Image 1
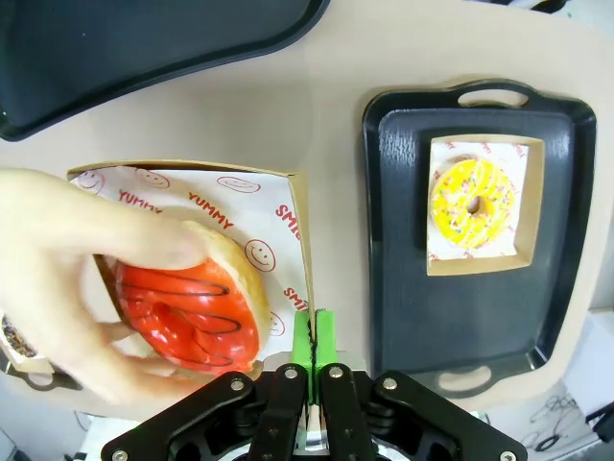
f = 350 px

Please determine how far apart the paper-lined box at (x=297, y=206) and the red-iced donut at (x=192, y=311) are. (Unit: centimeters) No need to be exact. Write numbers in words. Seven centimetres.
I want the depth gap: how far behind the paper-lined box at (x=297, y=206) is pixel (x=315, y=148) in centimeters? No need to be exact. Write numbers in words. Twenty-one centimetres.
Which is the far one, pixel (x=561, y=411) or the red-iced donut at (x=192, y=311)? Pixel (x=561, y=411).
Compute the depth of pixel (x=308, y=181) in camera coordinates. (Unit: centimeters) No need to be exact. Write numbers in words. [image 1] Thirty-six centimetres.
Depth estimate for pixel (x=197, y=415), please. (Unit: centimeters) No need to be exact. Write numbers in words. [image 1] Eight centimetres.
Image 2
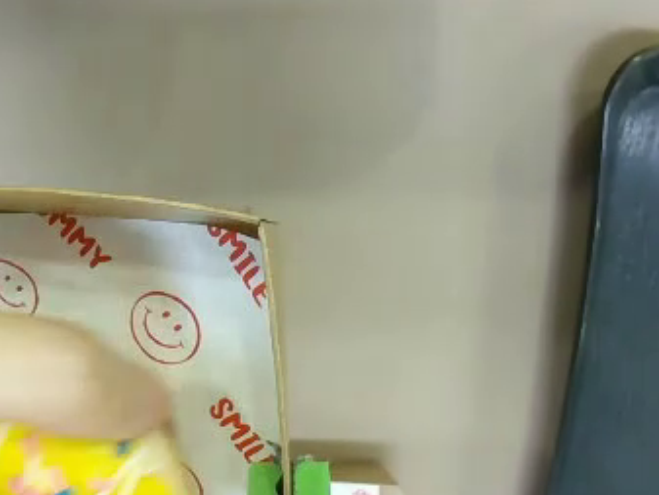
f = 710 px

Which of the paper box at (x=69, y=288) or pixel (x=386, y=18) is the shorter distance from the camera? The paper box at (x=69, y=288).
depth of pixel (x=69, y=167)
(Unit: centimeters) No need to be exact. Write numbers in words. Thirty-one centimetres.
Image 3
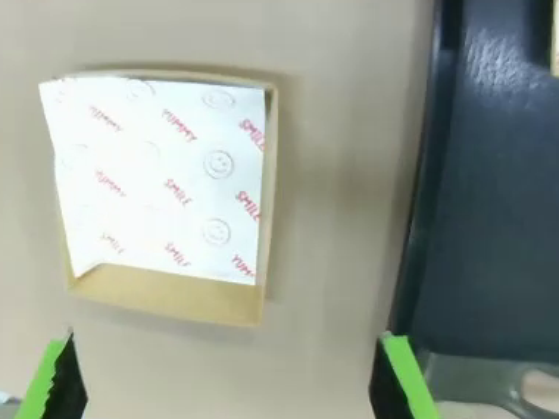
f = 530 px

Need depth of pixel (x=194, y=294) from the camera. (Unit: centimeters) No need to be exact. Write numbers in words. Thirty-three centimetres.
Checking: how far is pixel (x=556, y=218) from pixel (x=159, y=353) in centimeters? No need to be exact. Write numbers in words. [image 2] Twenty-two centimetres.
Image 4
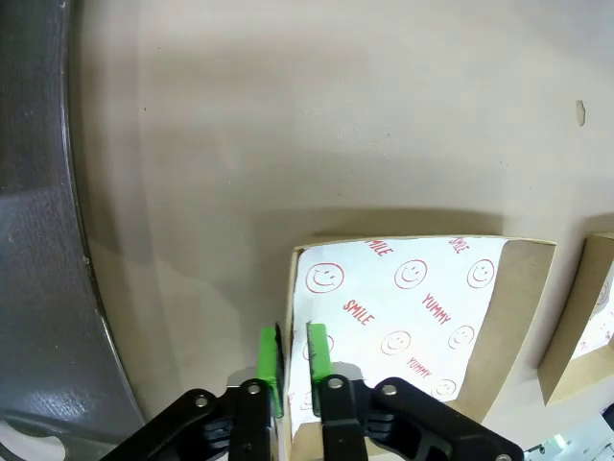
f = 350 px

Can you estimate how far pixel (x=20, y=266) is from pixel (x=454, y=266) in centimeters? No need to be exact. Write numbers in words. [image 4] Twenty-three centimetres.
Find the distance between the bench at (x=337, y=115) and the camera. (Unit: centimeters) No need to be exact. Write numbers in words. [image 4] Fourteen centimetres.
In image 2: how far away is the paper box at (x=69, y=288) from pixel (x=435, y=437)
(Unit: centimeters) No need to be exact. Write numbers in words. Twenty-five centimetres.
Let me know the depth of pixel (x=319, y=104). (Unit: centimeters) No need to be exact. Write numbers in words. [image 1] Thirty-three centimetres.
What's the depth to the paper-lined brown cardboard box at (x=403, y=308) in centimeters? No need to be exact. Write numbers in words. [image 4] Seventeen centimetres.
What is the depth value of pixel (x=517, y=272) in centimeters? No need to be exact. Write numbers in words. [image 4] Sixteen centimetres.
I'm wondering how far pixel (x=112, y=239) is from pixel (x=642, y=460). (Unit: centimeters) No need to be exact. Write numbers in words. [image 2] Thirty-three centimetres.
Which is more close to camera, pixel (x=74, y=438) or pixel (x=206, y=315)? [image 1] Pixel (x=206, y=315).
